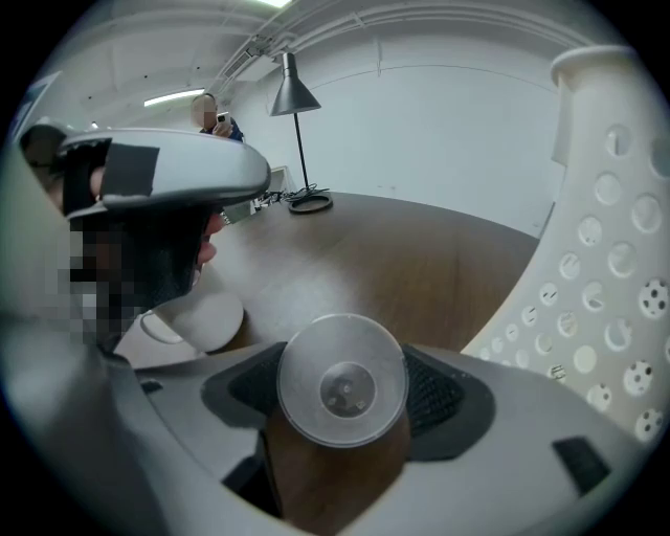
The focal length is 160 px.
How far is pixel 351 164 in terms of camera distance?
237.7 centimetres

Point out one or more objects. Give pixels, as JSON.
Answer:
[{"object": "clear cup", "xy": [341, 379]}]

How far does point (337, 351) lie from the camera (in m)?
0.09

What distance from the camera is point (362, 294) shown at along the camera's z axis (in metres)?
0.20

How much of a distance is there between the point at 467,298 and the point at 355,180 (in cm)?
280.2

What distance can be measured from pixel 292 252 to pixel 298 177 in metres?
3.54

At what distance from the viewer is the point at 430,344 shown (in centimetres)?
14.4

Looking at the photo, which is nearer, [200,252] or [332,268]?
[200,252]

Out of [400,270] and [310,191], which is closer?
[400,270]

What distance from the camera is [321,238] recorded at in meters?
0.32

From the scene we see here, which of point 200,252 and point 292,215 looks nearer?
point 200,252

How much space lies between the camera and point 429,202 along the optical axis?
2.09 meters

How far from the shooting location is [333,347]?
86 millimetres

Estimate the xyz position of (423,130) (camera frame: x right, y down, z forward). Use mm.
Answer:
(1047, -1795, 1537)

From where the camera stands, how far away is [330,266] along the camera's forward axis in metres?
0.25

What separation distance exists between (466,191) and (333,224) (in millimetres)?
2357

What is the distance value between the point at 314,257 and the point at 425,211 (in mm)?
332

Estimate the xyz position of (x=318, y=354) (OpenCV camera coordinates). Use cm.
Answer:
(-1.4, 5.1, 8.5)
